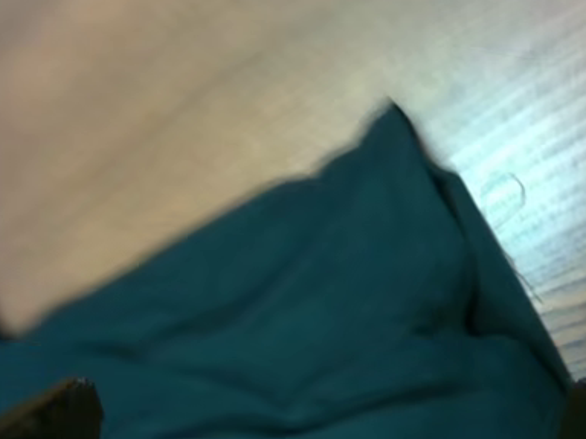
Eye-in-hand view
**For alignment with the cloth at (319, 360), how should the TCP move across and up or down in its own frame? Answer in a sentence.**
Move the gripper 0.3 inches left and 5.3 inches down.

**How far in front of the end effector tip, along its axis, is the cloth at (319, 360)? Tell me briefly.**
6.8 inches or so.

